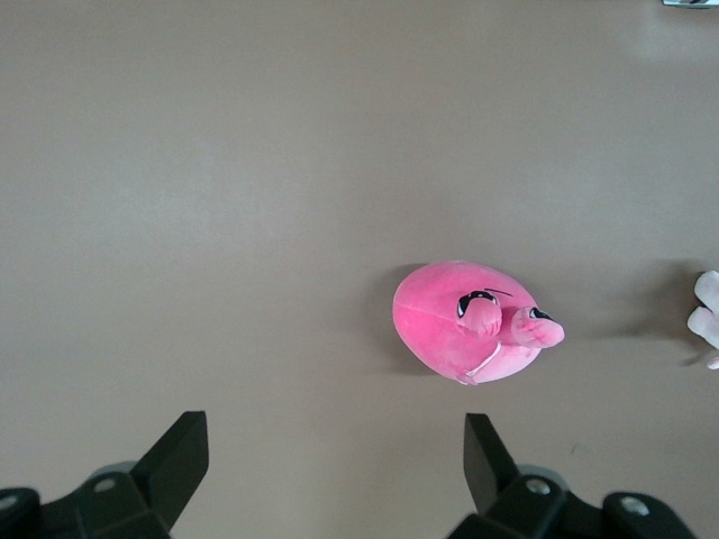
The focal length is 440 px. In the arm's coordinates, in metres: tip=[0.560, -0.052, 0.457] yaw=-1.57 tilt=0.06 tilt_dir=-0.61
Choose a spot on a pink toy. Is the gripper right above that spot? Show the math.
Pink toy: at (473, 325)
Where the gripper would land: (346, 304)
Offset right in the picture ≈ 0.130 m
Offset up in the picture ≈ -0.003 m
Picture right, in the arm's axes = (cos(yaw), sin(yaw)) = (cos(-1.57), sin(-1.57)) = (0.001, -1.000)
Picture up, in the arm's axes = (-sin(yaw), cos(yaw)) = (1.000, 0.001)
Move = offset right × picture right + offset up × picture up = 0.130 × (0.001, -1.000) + (-0.003) × (1.000, 0.001) = (-0.003, -0.130) m
New position = tip + move = (0.560, -0.052) + (-0.003, -0.130) = (0.557, -0.182) m
Length of the move = √((-0.003)² + (-0.130)²) = 0.130 m
Lined up (within 0.02 m)? 0.130 ≥ 0.02, so no
